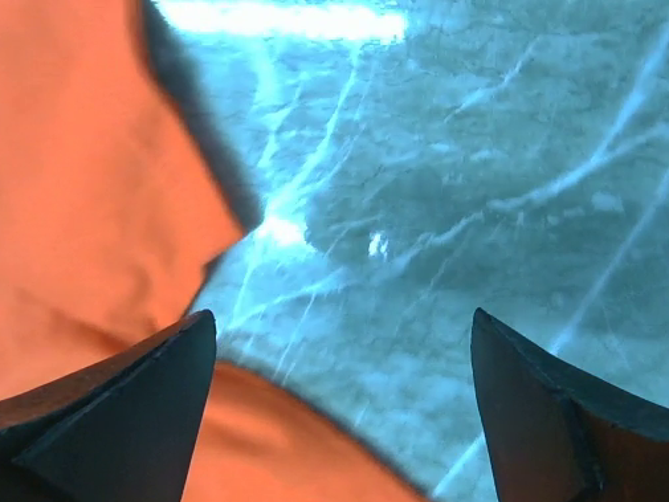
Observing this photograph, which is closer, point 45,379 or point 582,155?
point 582,155

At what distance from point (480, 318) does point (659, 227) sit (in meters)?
0.06

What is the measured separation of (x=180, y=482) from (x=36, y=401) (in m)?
0.05

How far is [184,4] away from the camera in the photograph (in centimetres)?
16.7

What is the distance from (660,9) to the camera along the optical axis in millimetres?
131

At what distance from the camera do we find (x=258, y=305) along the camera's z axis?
0.20m

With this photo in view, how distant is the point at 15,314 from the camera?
0.24 m

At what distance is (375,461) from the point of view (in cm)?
20.7

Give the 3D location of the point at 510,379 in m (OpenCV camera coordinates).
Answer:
(0.037, 0.027, 0.107)

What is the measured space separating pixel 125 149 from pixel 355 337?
10.8cm

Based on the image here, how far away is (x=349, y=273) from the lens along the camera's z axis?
0.597ft

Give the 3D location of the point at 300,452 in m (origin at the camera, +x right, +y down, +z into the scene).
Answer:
(-0.014, 0.084, 0.215)

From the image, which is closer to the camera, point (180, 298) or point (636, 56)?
point (636, 56)

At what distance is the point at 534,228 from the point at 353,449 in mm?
114

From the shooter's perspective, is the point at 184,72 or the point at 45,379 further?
the point at 45,379

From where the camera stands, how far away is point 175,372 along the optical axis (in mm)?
118

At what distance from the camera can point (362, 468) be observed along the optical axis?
8.26 inches

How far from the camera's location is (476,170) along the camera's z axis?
0.16 metres

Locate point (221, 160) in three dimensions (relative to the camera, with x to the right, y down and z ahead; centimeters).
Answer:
(-3.9, -3.1, 18.1)

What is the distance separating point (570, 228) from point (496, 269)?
0.03 meters

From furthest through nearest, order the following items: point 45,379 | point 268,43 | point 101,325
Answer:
point 45,379 → point 101,325 → point 268,43

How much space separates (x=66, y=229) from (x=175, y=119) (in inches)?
2.76

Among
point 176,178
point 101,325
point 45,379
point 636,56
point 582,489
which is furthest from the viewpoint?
point 45,379
